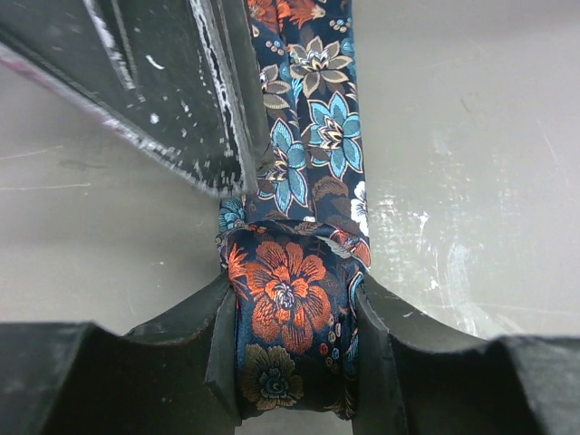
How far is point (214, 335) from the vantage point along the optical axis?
74mm

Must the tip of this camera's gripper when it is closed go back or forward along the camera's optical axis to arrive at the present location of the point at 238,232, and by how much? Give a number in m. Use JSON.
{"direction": "back", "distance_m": 0.038}

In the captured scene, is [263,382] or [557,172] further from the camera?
[557,172]

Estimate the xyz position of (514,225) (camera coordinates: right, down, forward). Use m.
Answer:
(0.096, 0.003, 0.154)

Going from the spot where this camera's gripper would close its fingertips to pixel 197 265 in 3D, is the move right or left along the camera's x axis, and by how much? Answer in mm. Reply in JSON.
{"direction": "left", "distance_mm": 45}

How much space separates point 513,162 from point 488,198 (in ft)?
0.069

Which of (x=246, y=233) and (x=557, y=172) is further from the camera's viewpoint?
(x=557, y=172)

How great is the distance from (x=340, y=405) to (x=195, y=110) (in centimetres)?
8.7

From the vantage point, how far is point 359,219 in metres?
0.153

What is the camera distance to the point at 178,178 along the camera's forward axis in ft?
0.556

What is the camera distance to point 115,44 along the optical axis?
78 mm

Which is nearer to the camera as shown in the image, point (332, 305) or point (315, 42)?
point (332, 305)

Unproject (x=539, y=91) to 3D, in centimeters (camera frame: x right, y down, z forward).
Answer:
(11.7, -6.1, 16.7)

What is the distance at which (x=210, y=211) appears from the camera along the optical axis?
0.165 m

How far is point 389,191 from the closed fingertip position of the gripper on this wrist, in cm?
5.4

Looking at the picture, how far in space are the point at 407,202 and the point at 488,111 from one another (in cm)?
6.1

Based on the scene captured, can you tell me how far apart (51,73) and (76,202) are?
0.363 ft

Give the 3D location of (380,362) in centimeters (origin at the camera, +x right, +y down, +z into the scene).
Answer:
(1.6, 2.7, 6.7)

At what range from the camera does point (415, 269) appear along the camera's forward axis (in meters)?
0.152

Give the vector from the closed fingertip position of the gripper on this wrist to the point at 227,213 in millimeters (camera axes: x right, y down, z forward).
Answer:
(-32, -21, 11)

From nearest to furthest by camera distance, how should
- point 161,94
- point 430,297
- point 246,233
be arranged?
point 161,94 → point 246,233 → point 430,297

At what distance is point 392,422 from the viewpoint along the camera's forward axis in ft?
0.219

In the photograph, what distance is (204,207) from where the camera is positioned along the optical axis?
0.165 meters

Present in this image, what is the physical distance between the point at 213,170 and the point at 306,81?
9.9 centimetres

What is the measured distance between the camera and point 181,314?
85 mm

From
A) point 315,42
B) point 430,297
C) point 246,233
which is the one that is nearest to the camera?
point 246,233

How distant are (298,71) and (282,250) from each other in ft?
0.339
